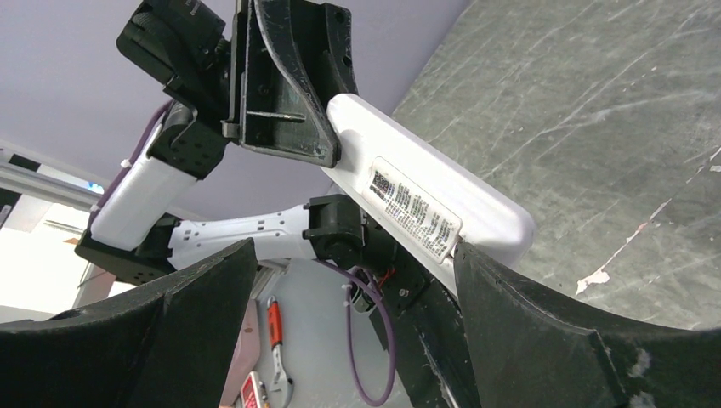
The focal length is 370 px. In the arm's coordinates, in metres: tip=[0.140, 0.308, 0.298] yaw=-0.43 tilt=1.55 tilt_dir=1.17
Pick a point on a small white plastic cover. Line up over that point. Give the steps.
Small white plastic cover: pixel (431, 203)
Spot straight below the gripper: (638, 367)
Offset right in the image ≈ 0.023 m (measured parallel to the ground, though from here the point appears left of the landing spot)
Offset up in the image ≈ 0.023 m
Image right, in the arm's axes = (cos(yaw), sin(yaw)) = (cos(-0.43), sin(-0.43)) = (0.909, -0.417)
Image up, in the arm's axes = (-sin(yaw), cos(yaw)) = (0.417, 0.909)
Move = offset right · image right + offset up · image up = 0.023 · (0.909, -0.417) + 0.023 · (0.417, 0.909) = (0.030, 0.011) m
New position = tip + move = (0.140, 0.308) + (0.030, 0.011) = (0.170, 0.319) m
Length of the move = √(0.030² + 0.011²) = 0.032 m
Lined up before the move (within 0.02 m)? 0.032 ≥ 0.02, so no
